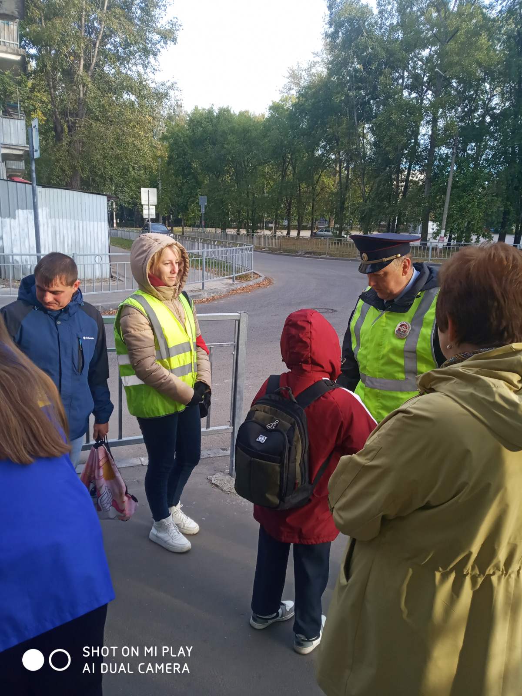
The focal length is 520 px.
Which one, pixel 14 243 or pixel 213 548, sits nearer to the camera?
pixel 213 548

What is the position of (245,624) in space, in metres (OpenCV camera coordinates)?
(-0.08, 1.41, 2.65)

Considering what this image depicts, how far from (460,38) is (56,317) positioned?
109ft

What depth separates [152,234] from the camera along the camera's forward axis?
3299 millimetres

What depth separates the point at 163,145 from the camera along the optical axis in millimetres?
30250

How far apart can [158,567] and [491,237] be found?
32911 mm

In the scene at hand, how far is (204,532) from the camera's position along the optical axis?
3.44m

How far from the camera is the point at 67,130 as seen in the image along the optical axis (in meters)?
26.8

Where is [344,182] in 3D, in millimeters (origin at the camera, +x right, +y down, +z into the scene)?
(6702, -13282, 41562)

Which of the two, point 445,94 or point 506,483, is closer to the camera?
point 506,483

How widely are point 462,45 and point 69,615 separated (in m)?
34.4

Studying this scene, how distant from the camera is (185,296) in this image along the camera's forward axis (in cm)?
332

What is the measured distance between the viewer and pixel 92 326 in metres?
3.04

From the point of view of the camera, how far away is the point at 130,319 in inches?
114

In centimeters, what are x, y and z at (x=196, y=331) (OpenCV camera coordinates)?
(-42, -11, 340)

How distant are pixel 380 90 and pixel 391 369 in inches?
1324

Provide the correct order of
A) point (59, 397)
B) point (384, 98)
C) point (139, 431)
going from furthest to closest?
point (384, 98) → point (139, 431) → point (59, 397)

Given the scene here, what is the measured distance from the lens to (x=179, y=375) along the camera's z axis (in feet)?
10.1

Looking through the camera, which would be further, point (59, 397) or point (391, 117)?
point (391, 117)

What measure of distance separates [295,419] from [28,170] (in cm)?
3748

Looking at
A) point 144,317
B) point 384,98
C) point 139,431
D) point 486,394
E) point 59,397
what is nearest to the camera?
point 486,394

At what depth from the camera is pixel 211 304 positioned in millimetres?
14367

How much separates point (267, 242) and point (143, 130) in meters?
16.4
